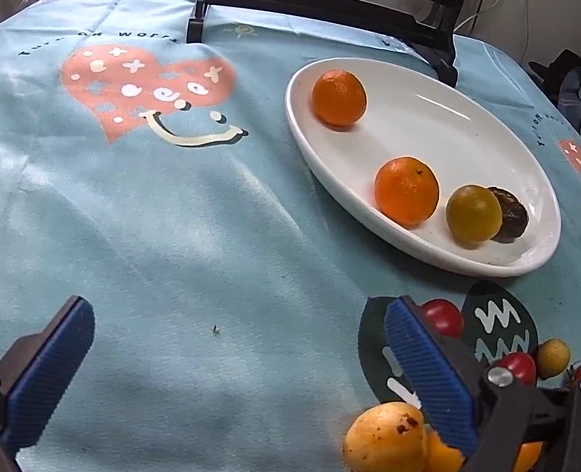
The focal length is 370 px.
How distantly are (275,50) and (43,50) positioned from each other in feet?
0.796

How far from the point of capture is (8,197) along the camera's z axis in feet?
0.568

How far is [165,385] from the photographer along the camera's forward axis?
0.486 feet

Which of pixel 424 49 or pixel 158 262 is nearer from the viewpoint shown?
pixel 158 262

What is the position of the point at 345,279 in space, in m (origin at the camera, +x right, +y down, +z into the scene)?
(0.031, 0.024, 0.204)

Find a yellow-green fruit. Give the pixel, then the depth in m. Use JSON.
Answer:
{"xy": [472, 213], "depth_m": 0.221}

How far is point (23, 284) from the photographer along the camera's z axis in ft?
0.492

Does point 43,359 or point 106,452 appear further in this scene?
point 106,452

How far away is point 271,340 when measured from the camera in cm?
17.6

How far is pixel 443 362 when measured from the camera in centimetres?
8.6

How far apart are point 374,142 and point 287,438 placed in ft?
0.762

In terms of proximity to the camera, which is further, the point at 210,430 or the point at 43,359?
the point at 210,430

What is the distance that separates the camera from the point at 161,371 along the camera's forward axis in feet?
0.496

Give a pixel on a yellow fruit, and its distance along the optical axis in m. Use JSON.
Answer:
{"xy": [384, 441], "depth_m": 0.130}

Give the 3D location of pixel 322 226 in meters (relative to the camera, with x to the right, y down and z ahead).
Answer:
(0.020, -0.005, 0.230)

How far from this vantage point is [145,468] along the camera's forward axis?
0.123 m

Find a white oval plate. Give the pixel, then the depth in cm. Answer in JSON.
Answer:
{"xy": [448, 125], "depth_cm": 34.8}

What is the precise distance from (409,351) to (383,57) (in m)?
0.442

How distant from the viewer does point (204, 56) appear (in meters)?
0.320

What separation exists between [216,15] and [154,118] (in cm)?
26.2
